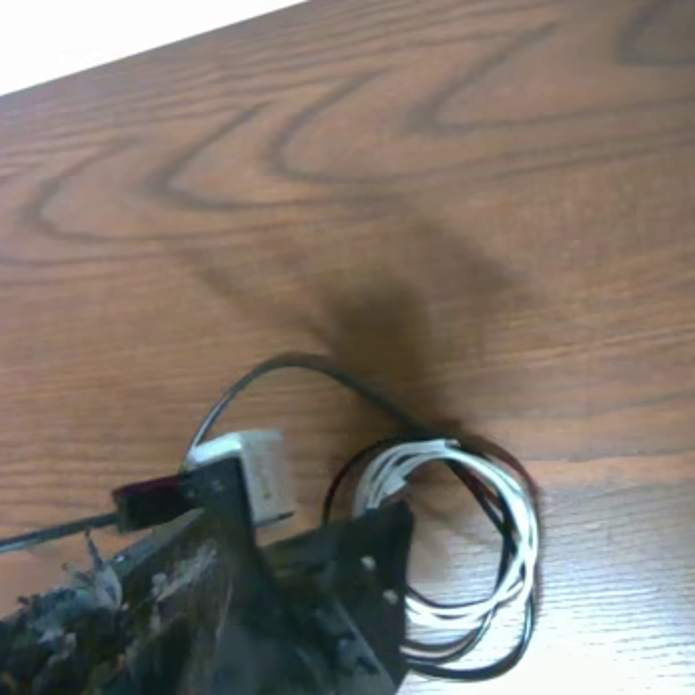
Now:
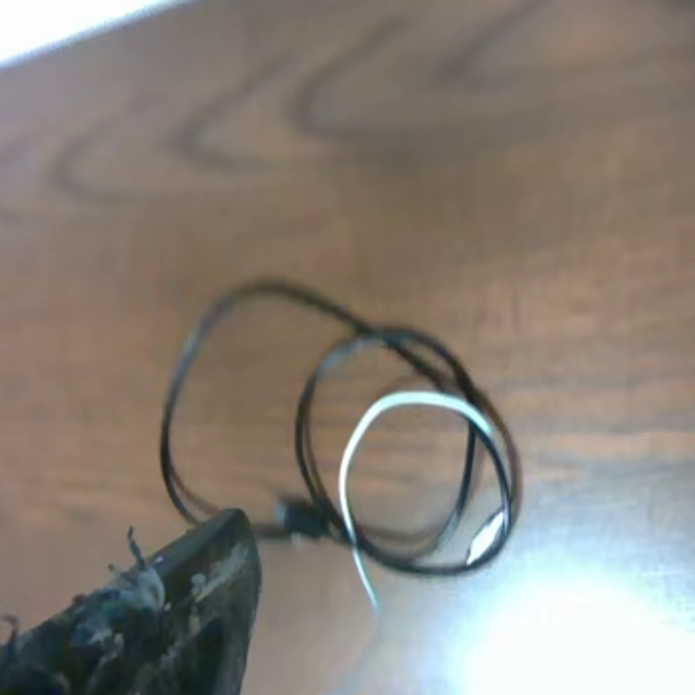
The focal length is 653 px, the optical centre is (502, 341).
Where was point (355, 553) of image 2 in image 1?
hidden
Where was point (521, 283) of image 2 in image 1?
[485, 318]
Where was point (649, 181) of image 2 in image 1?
[604, 223]
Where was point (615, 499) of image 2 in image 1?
[577, 523]
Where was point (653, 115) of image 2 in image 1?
[606, 162]
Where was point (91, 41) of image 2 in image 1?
[65, 85]
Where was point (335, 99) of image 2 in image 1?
[306, 144]
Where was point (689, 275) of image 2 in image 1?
[642, 310]
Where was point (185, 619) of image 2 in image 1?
on the gripper
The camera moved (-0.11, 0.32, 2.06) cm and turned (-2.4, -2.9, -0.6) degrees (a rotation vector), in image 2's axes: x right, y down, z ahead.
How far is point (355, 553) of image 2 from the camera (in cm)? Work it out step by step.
Same point in image 1: hidden, so can't triangulate
Depth by eye ~ 40.0 cm
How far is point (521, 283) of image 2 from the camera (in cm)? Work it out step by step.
Same point in image 1: (485, 318)
Lens distortion: small
Without the rotation = (485, 318) rotated by (2.4, 2.9, 0.6) degrees = (518, 291)
Disparity in y = 291 - 283 = 8 px, too small to triangulate
Depth by eye ~ 37.6 cm
